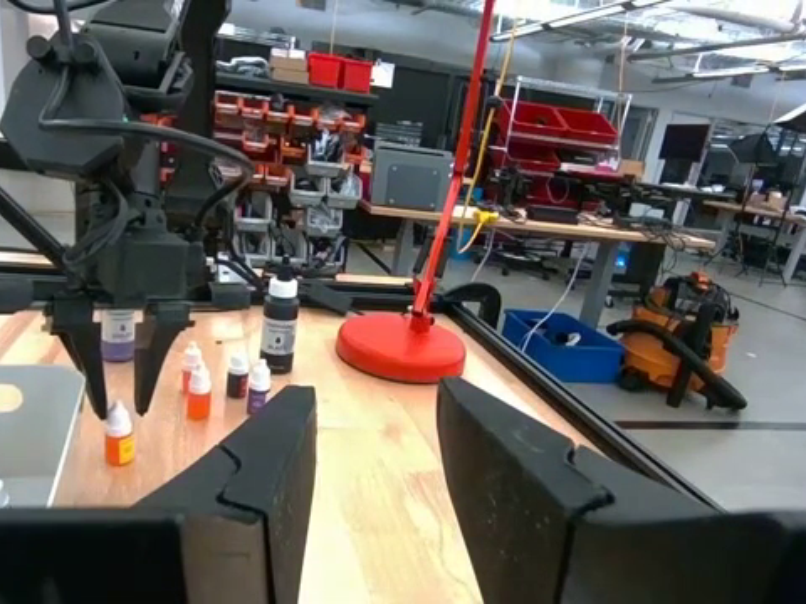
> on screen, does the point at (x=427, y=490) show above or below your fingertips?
Below.
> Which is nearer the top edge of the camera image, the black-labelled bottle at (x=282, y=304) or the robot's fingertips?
The black-labelled bottle at (x=282, y=304).
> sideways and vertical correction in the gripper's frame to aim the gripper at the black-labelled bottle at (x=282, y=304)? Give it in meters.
0.052 m to the left / 0.126 m down.
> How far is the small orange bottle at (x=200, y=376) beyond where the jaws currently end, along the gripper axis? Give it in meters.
0.301 m.
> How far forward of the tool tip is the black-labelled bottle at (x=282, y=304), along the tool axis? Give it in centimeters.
39.7 cm.
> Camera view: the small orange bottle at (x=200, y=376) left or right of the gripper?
Left.
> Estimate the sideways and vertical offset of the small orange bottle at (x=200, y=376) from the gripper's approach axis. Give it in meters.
0.113 m to the left / 0.154 m down.
